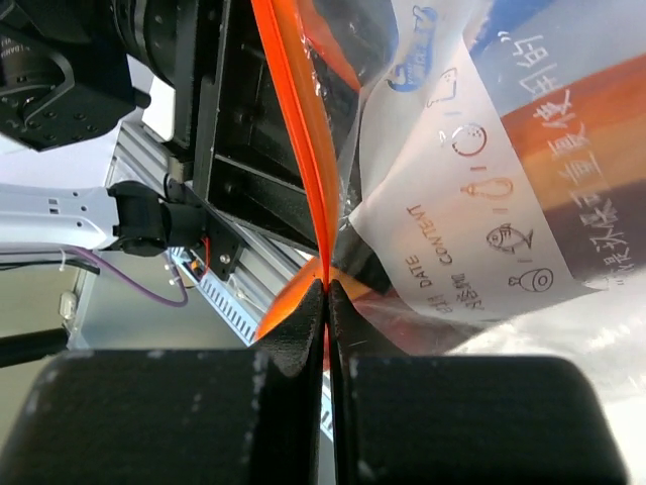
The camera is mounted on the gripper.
Distance of point column 200, row 117 from the lens? No need to be exact. Spell it out. Seventeen centimetres.
Distance of point column 139, row 401 from the lens? No need to be exact. Spell it out. Three centimetres.
Distance of point column 153, row 457 from the lens? No need to be exact. Spell it out. Three centimetres.
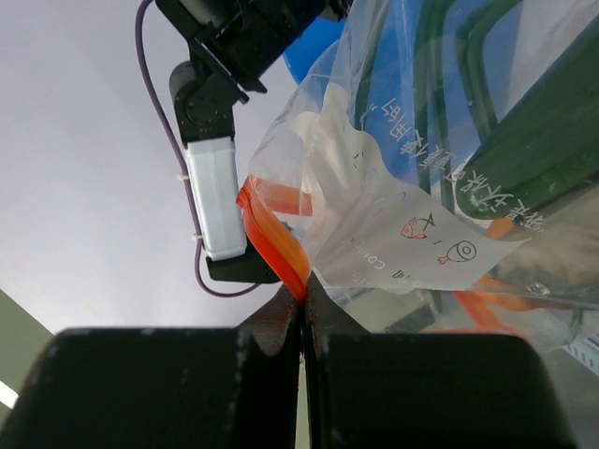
Distance of point column 43, row 314 from the lens? No need to be exact. Spell it out. Eighty-seven centimetres.
Distance of point column 320, row 162 from the lens? No need to be exact. Spell it out. Seventeen centimetres.
Distance of point column 126, row 64 from the lens? No need to be exact. Spell it out. Seventy-three centimetres.
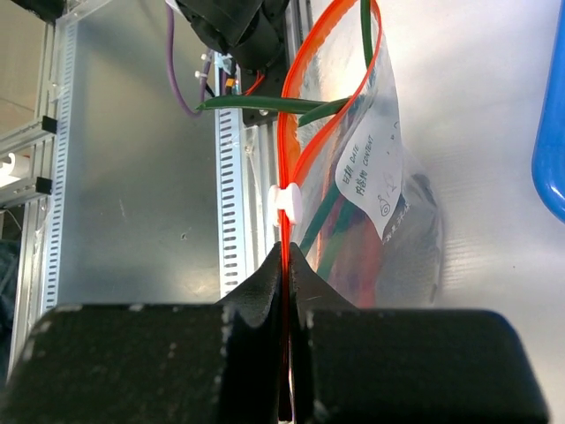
Distance of the white slider located at column 285, row 201 from the lens? No need to be exact. Spell it out. Thirteen centimetres.
Distance of point column 216, row 14 from the lens? No need to be exact. Spell it out. Thirty-four centimetres.
Distance of the zipper located at column 284, row 167 from the lens? No need to be exact. Spell it out. Fourteen centimetres.
